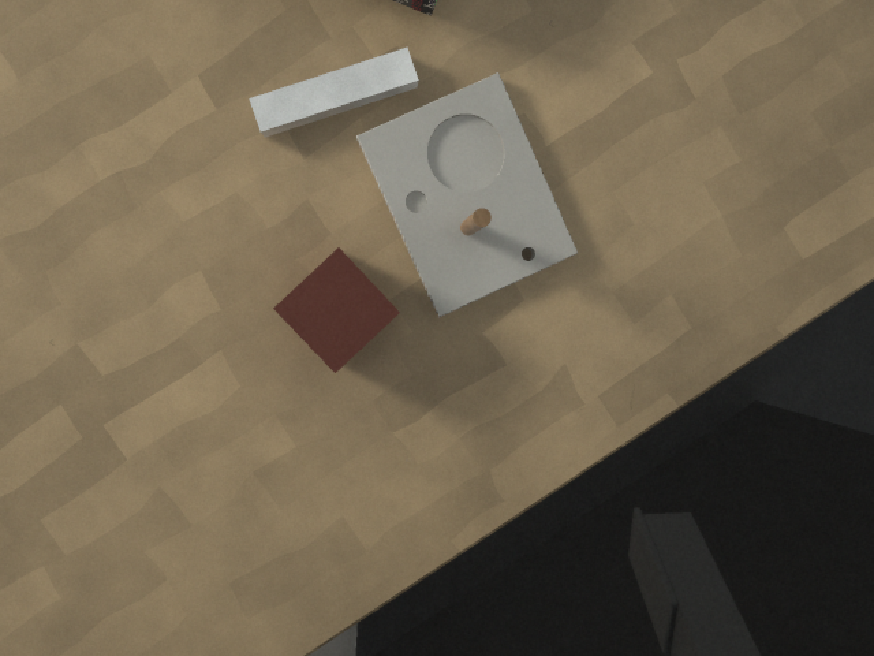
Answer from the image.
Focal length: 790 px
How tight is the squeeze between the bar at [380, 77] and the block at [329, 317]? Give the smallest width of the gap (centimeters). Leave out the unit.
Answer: 6.6
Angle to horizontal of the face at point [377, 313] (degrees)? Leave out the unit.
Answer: 0
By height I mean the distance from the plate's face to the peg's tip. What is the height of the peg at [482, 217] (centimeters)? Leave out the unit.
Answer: 5.4
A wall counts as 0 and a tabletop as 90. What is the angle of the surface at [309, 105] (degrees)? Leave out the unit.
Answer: 89
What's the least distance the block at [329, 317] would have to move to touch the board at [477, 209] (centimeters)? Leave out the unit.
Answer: 1.7
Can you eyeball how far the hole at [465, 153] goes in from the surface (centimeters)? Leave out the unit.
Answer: 0.3
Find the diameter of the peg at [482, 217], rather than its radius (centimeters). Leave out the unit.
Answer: 0.8
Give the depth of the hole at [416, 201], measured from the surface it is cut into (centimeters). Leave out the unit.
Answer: 0.3
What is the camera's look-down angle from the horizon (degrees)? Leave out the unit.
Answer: 85
